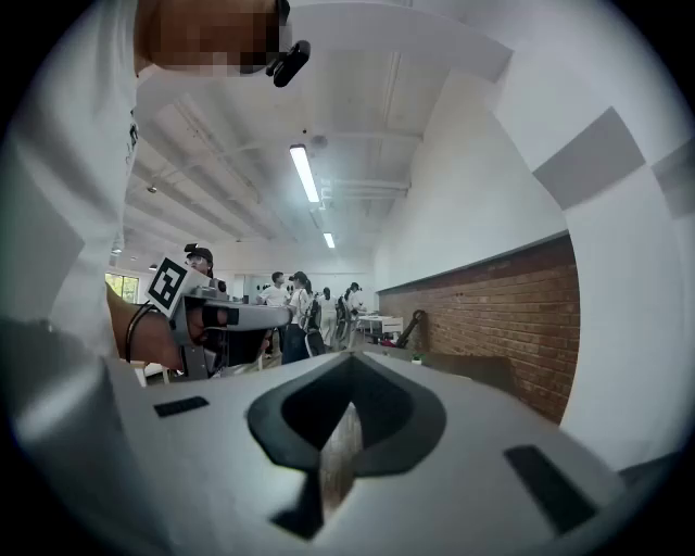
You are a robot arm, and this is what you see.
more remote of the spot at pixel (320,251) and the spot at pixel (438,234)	the spot at pixel (320,251)
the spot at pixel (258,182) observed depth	2.78 meters
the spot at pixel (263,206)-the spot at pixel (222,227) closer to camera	the spot at pixel (263,206)
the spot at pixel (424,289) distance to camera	2.20 meters
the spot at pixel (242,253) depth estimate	5.34 meters
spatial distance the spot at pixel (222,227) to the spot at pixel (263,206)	2.06 meters
